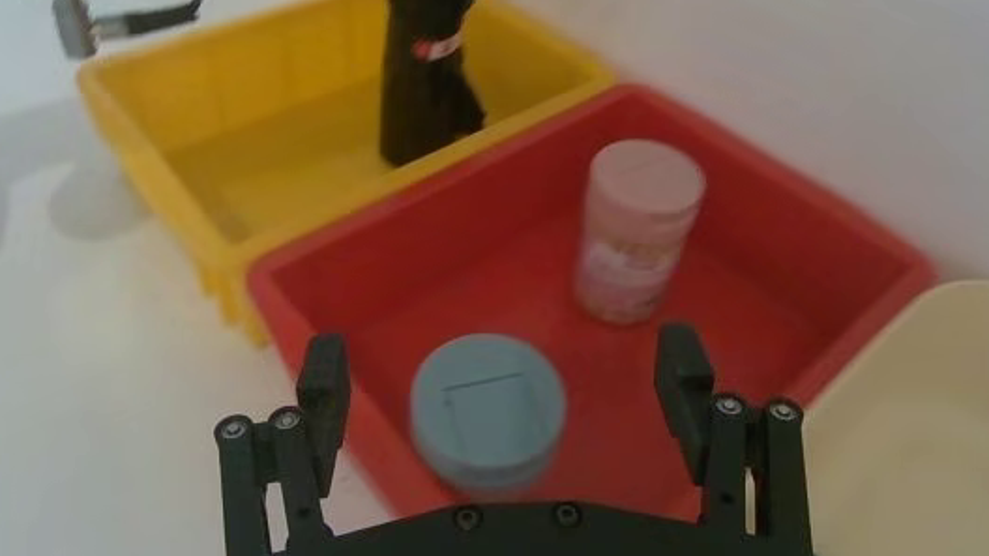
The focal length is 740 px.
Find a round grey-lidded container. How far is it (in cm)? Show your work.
Location: (489, 397)
Endpoints: (411, 413), (564, 413)
Size in the image = 564 - 411 = 153 px
Physical size ≈ 4.9 cm
Depth = focal length · physical size / size in the image = 740 · 4.9 / 153 = 23.7 cm
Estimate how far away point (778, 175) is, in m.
0.360
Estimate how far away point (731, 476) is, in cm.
13.6
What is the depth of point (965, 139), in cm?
30.6
